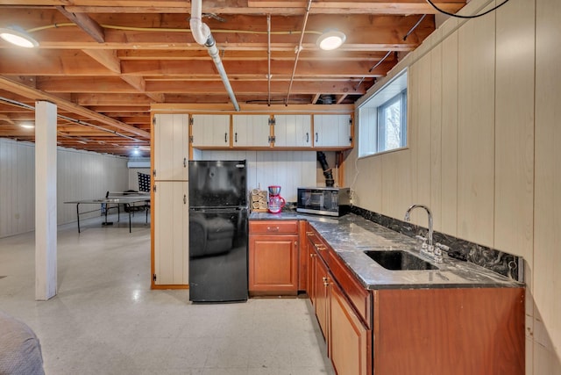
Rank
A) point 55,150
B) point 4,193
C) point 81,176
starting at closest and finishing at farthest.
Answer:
point 55,150 < point 4,193 < point 81,176

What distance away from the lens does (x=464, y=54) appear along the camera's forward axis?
1370mm

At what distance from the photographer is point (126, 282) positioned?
10.6 feet

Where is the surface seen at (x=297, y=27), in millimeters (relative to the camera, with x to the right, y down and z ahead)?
(125, -1169, 1762)

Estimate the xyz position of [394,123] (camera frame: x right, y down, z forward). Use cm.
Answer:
(118, -66, 247)

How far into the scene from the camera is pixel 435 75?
5.31ft

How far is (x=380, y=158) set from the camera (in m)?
2.38

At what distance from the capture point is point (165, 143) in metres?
3.00

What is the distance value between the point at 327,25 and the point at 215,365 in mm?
2645

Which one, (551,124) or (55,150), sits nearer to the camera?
(551,124)

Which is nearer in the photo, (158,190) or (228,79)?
(228,79)

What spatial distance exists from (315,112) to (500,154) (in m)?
2.18

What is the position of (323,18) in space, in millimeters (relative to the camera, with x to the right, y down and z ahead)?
(319, -1237, 1767)

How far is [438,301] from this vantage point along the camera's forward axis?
106 cm

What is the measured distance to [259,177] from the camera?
3.40 m

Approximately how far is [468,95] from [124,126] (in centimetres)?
499

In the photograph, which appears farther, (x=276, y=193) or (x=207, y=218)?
(x=276, y=193)

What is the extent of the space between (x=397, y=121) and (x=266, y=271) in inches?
83.6

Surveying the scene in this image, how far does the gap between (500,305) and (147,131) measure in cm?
597

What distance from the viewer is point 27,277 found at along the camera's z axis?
335 centimetres

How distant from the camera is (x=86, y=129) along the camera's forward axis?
194 inches

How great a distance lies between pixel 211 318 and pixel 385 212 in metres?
1.98

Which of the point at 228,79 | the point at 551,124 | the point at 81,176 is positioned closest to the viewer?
the point at 551,124
